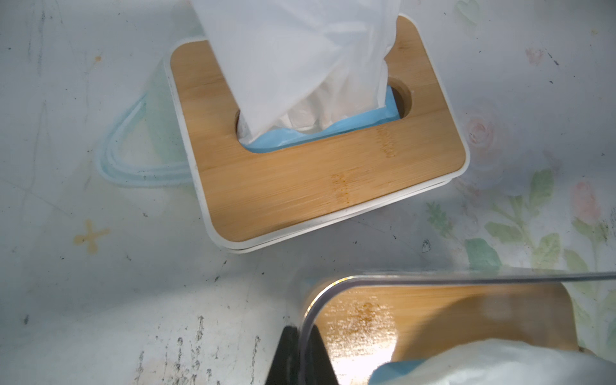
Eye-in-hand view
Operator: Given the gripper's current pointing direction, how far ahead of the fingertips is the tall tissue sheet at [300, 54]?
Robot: 1.0cm.
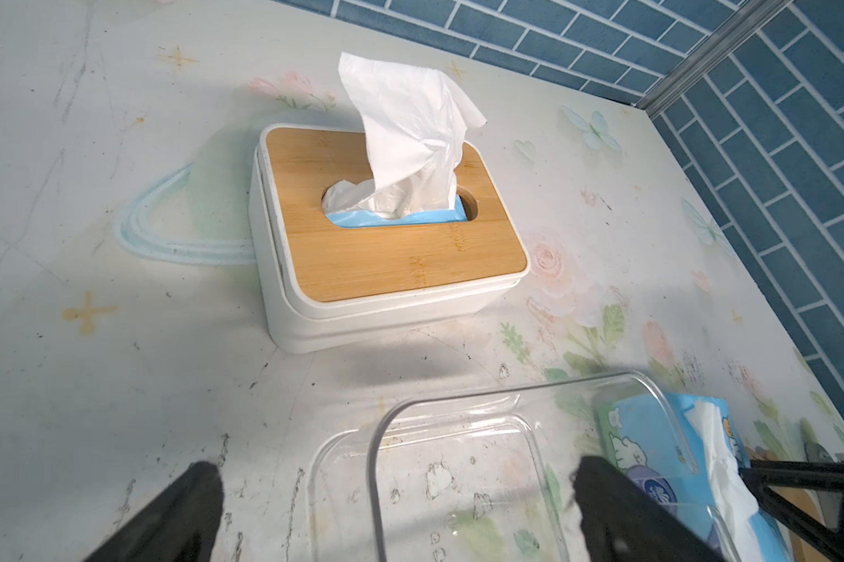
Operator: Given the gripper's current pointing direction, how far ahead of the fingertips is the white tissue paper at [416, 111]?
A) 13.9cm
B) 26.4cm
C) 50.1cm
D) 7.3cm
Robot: A) 13.9cm
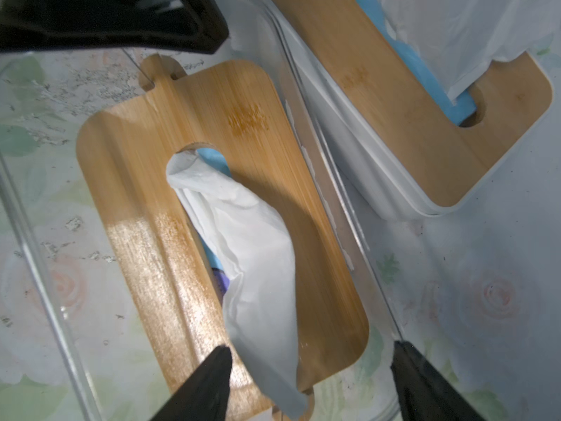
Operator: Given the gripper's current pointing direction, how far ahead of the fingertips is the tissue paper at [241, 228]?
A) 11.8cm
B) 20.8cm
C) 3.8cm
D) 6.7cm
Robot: C) 3.8cm
